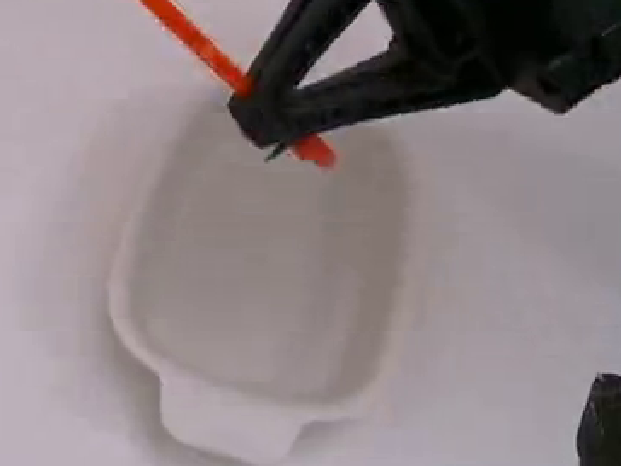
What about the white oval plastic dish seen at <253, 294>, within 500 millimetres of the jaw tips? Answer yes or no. Yes.
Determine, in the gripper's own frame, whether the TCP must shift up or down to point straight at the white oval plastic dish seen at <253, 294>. Down.
